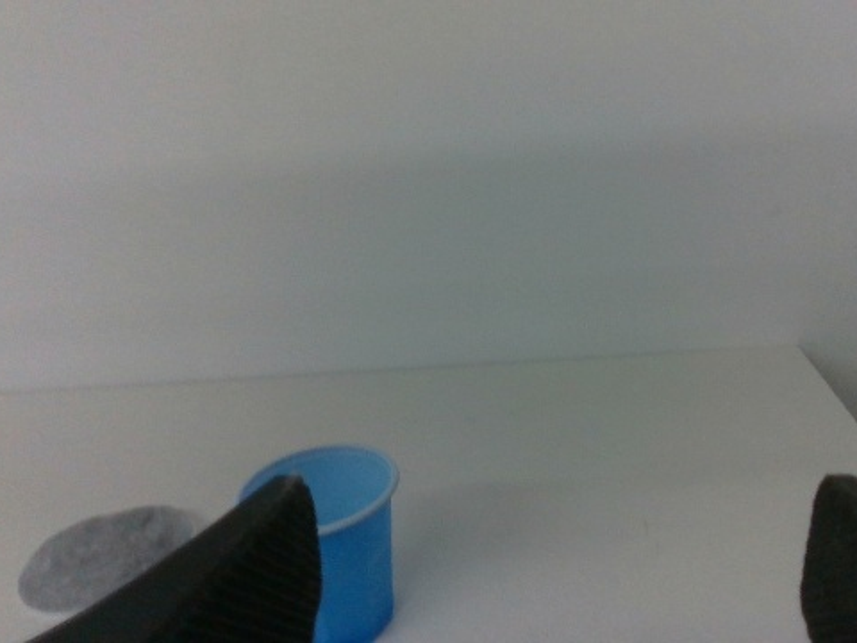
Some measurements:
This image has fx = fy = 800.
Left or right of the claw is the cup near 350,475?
I'm going with left.
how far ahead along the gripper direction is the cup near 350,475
Roughly 0.236 m.
